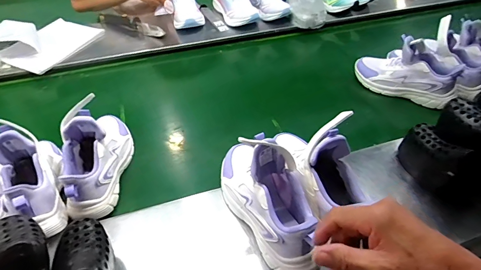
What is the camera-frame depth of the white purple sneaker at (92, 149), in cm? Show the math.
Edges: (93, 93), (89, 217)
Real size across the line of sight ≈ 23.4 cm
Size in pixels = √((93 - 89)² + (217 - 93)²) = 124 px
Focal length ≈ 330 px
Distance = focal length × real size / size in pixels = 330 × 23.4 / 124 = 62.3 cm
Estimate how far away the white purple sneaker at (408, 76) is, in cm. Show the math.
Edges: (354, 62), (455, 91)
Real size across the line of sight ≈ 25.6 cm
Size in pixels = √((455 - 354)² + (91 - 62)²) = 105 px
Distance = focal length × real size / size in pixels = 330 × 25.6 / 105 = 80.5 cm
